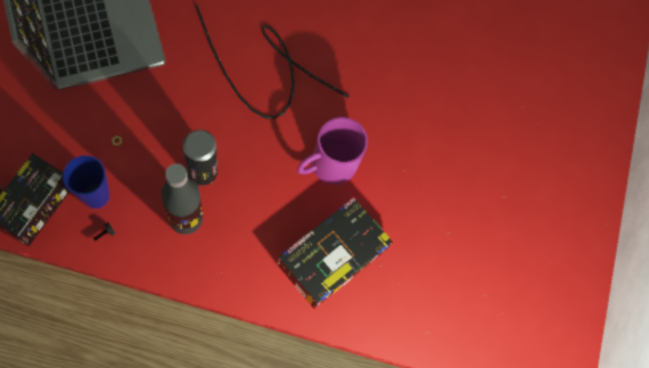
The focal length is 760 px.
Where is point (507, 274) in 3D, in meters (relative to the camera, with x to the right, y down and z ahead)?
(0.305, 0.153, 1.311)

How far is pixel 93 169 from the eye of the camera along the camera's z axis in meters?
1.22

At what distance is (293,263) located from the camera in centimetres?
121.3

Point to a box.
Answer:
(29, 199)

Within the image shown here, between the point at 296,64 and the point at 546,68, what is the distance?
1.489ft

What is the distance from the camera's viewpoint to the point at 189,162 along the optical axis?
1.20 m

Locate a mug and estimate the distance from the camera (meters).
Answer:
[337, 146], 1.344 meters

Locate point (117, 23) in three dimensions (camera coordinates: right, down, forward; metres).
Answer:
(-0.379, -0.295, 1.362)

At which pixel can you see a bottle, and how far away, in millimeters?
[182,201], 1116 millimeters

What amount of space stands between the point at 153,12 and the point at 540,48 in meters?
0.72

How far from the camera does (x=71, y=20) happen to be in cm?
135.2

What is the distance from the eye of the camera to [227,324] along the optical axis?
192.2 cm

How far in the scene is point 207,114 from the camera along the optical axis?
1.34 metres

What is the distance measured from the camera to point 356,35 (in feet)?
4.67

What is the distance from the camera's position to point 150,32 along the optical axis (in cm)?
136.4
